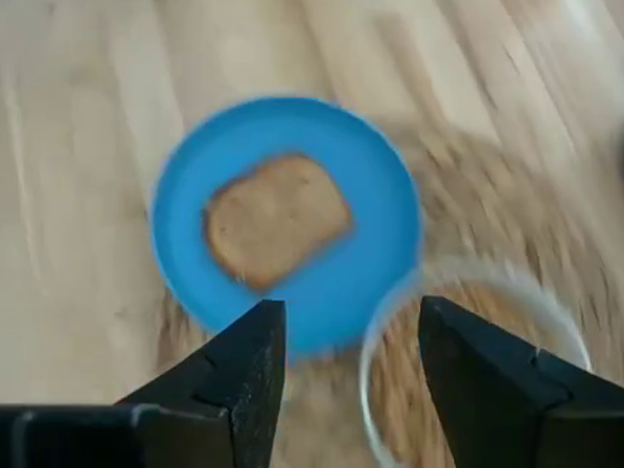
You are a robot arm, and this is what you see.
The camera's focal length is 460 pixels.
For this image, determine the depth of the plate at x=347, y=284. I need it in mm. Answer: 340mm
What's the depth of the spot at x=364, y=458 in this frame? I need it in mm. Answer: 321mm
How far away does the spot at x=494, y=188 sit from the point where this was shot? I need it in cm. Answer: 39.1cm
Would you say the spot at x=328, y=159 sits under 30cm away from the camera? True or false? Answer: false
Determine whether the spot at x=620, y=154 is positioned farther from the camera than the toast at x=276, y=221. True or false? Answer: true
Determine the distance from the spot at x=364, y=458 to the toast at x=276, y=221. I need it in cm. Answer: 18.0cm
